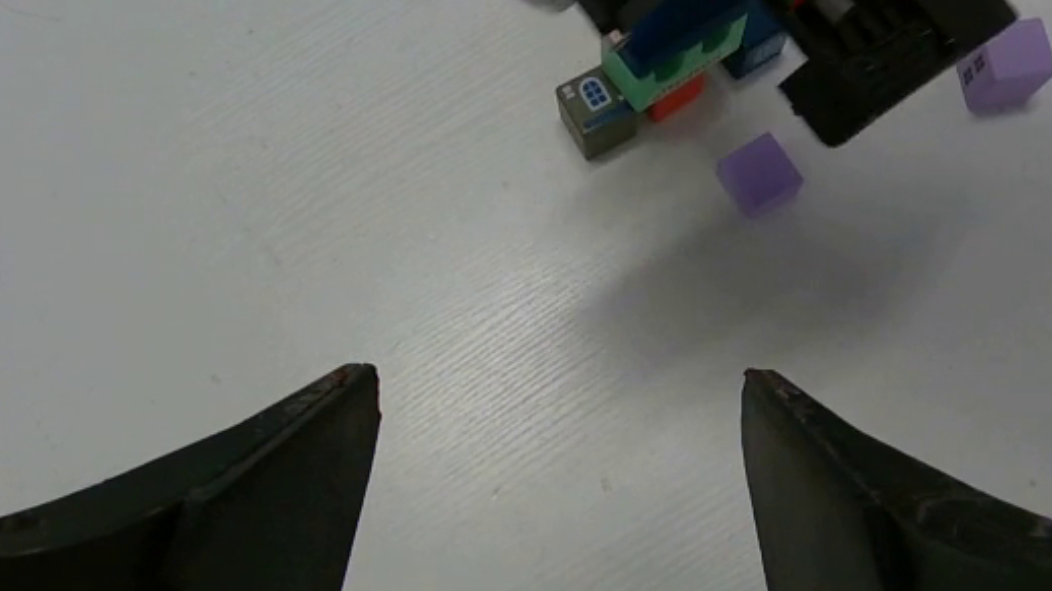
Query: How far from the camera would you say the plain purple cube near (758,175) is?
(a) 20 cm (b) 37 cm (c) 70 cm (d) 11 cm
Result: (b) 37 cm
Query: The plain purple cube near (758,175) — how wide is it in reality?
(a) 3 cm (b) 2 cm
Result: (a) 3 cm
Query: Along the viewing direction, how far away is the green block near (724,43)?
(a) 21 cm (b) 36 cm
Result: (b) 36 cm
